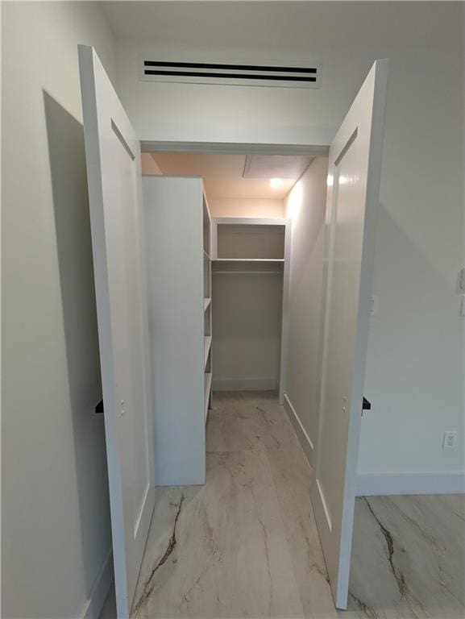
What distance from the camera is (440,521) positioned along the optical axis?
1.53m

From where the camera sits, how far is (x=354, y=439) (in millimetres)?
1003

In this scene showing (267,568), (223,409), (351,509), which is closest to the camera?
(351,509)

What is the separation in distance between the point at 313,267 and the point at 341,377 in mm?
1168

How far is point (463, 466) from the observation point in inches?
67.6

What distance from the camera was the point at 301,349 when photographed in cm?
236

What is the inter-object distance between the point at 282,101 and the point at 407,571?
2.50 m

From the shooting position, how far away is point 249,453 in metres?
2.09

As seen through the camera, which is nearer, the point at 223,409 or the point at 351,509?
the point at 351,509

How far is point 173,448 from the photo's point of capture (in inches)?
67.9

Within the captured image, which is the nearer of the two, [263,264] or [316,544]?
[316,544]

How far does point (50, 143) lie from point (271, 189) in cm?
239

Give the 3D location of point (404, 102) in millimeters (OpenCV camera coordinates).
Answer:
(946, -1139, 1400)

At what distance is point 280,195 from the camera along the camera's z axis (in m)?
3.01

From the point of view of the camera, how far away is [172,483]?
1.76 metres

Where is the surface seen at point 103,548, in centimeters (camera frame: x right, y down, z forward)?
(-59, 109, 116)

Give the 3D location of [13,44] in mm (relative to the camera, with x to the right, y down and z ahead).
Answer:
(-581, -701, 673)

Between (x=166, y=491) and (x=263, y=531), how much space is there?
683 millimetres

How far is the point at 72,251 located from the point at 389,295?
168 cm

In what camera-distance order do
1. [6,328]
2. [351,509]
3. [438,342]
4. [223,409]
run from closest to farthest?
[6,328] < [351,509] < [438,342] < [223,409]

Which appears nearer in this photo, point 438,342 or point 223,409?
point 438,342

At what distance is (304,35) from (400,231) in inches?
44.8

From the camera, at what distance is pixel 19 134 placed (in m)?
0.68
